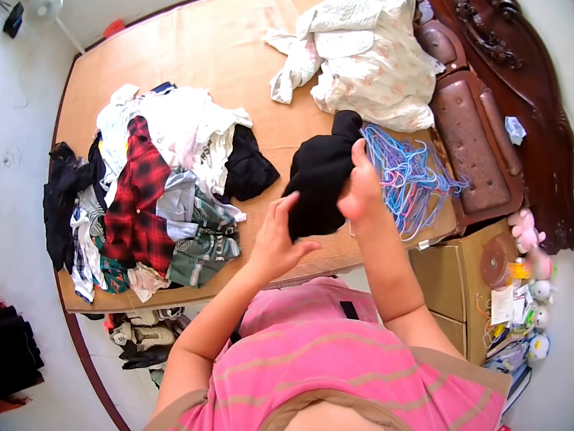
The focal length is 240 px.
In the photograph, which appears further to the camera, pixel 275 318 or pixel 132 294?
pixel 132 294

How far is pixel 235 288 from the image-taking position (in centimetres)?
36.7

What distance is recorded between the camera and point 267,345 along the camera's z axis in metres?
0.28

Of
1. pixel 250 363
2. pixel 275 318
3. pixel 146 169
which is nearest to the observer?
pixel 250 363

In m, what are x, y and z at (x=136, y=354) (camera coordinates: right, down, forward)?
(-0.809, 0.762, 0.945)

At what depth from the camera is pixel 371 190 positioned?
310 millimetres

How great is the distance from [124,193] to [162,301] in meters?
0.44

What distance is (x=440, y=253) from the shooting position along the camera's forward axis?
914 millimetres

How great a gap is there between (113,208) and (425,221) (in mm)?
1191

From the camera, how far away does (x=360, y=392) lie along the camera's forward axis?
0.18m

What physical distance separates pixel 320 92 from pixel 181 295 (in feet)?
3.23

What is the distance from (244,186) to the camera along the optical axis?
2.793 feet

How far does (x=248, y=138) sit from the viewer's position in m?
0.89

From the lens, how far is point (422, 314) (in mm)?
319

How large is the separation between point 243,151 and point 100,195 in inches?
24.84

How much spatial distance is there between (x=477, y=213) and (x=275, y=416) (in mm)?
1113

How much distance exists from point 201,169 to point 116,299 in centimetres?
67.7

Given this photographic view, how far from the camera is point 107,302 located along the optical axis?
784 millimetres

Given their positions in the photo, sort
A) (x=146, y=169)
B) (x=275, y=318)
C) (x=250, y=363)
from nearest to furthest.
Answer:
(x=250, y=363)
(x=275, y=318)
(x=146, y=169)

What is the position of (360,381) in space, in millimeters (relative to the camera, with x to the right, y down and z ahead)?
(77, 175, 198)

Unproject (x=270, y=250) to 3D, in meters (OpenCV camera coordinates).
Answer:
(-0.027, 0.055, 0.381)

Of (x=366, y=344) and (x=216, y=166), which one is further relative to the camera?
(x=216, y=166)

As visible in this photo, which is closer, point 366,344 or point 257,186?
point 366,344
